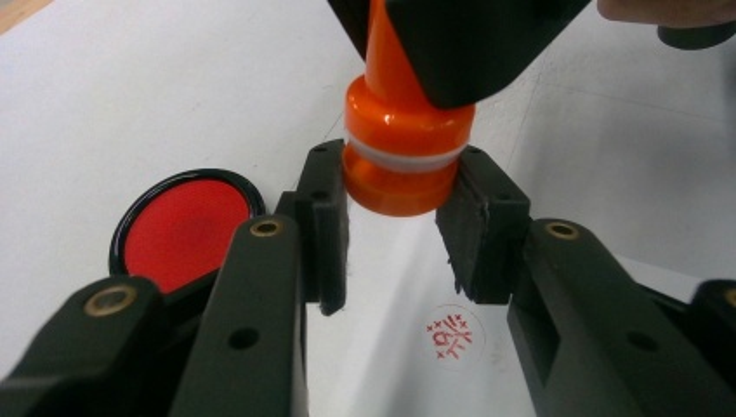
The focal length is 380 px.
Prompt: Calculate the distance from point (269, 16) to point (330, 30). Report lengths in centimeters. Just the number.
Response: 5.0

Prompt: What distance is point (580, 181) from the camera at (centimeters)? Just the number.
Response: 16.9

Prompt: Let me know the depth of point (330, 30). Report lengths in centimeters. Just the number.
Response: 25.1

